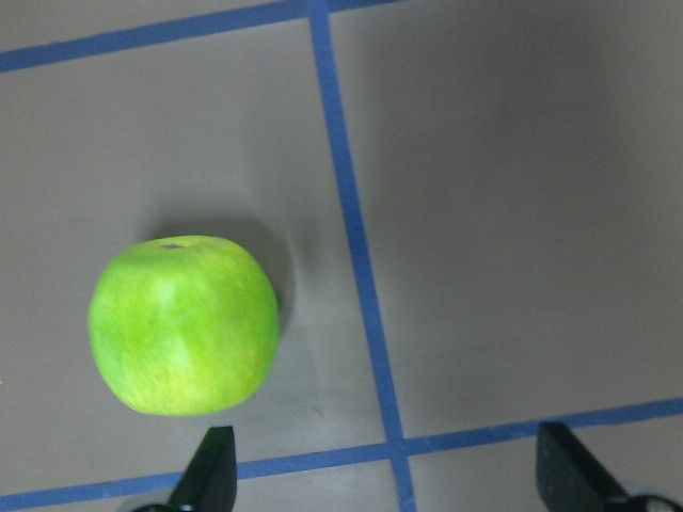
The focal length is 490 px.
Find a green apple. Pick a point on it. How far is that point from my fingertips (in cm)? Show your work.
Where the fingertips would meet: pixel (382, 435), depth ~ 16.0 cm
Green apple: pixel (183, 325), depth ~ 20.6 cm
Forward = object depth - fingertip depth = 20.6 - 16.0 = 4.6 cm
Right of the fingertips ~ -8.0 cm
Down from the fingertips ~ -2.9 cm
Total distance = sqrt(forward**2 + right**2 + down**2) = sqrt(4.6**2 + (-8.0)**2 + (-2.9)**2) = 9.7 cm
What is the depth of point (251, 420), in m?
0.276
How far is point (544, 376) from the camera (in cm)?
27.1
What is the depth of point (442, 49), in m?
0.247
